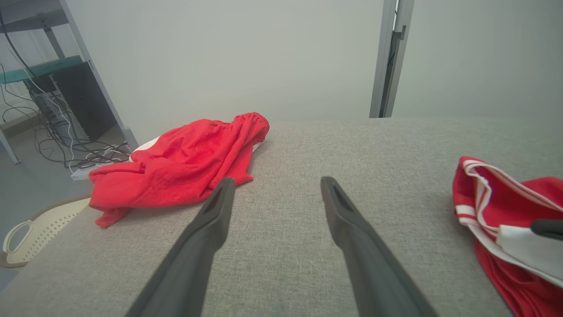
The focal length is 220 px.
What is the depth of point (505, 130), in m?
0.321
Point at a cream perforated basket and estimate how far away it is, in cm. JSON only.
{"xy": [51, 219], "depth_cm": 64.5}
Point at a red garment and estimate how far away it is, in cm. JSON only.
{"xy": [200, 153], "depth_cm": 28.5}
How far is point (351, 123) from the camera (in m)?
0.407
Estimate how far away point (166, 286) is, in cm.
5.5
